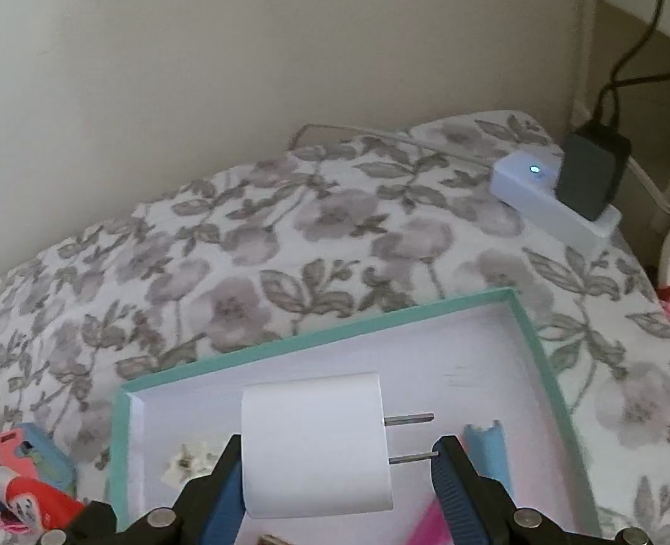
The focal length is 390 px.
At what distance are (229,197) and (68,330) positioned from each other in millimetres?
232

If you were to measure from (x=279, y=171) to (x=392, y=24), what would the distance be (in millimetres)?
214

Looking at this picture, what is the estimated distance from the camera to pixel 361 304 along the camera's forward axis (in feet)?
0.94

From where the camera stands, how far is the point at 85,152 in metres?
0.42

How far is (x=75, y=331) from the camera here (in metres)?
0.35

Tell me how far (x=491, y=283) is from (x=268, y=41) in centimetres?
34.1

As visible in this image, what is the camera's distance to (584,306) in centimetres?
24.5

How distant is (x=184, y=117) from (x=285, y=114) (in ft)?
0.41

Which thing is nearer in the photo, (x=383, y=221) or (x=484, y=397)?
(x=484, y=397)

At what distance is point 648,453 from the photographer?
16.9cm

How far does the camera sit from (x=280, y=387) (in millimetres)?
110

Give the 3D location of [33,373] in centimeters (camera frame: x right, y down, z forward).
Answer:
(-34.4, 9.6, 33.0)

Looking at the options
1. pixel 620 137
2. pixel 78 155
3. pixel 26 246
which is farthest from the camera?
pixel 26 246

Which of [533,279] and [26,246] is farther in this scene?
[26,246]

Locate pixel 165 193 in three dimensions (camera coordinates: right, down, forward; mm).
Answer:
(-230, -116, 488)

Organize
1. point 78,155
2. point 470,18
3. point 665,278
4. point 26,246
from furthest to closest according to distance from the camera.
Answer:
point 26,246 > point 78,155 > point 470,18 > point 665,278

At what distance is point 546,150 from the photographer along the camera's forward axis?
0.36 m

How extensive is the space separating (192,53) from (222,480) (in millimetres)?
436

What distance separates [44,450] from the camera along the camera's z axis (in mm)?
233

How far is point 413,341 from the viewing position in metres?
0.25

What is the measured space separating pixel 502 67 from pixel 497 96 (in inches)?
1.66

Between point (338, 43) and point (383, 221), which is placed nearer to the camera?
point (383, 221)

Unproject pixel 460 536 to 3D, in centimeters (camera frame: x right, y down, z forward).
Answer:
(3.1, 6.3, 7.4)
